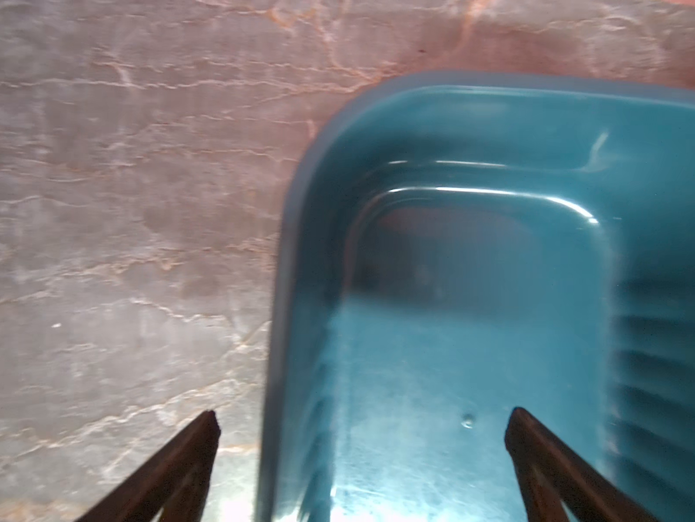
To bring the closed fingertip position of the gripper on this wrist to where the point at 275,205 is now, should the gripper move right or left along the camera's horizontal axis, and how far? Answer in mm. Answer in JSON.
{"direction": "left", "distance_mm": 42}

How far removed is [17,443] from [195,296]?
10.8 cm

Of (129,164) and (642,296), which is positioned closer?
(642,296)

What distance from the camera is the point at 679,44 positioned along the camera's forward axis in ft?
0.495

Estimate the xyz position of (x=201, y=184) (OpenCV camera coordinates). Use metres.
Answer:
(-0.076, -0.037, 0.157)

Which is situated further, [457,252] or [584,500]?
[457,252]

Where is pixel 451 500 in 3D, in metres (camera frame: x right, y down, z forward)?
(0.051, 0.109, 0.141)

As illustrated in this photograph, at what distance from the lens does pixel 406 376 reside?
0.473 feet

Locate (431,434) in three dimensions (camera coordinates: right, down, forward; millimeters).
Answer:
(42, 80, 143)

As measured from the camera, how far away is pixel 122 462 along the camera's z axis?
0.151 meters

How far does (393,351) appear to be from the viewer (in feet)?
0.475

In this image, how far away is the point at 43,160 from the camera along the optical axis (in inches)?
6.30

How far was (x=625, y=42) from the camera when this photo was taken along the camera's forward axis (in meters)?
0.152

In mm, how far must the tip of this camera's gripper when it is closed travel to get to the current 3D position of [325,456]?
64

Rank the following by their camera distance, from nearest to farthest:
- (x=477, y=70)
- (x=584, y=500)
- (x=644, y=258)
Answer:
(x=584, y=500) → (x=644, y=258) → (x=477, y=70)

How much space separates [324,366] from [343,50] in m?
0.155

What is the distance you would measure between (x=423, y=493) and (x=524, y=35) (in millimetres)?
230

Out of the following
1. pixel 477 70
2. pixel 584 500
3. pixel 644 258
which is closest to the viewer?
pixel 584 500

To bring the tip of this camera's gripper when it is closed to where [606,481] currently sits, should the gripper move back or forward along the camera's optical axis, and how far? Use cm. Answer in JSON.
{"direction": "back", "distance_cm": 3.4}

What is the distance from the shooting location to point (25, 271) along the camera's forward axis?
0.517 ft

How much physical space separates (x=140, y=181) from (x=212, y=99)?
55 millimetres

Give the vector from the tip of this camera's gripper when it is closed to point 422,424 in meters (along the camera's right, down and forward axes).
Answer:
(0.033, 0.025, 0.049)

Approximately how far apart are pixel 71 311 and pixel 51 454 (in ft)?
0.215

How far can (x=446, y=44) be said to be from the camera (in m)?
0.155

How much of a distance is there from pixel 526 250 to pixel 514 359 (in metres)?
0.051

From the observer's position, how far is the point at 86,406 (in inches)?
6.04

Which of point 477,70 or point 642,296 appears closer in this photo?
point 642,296
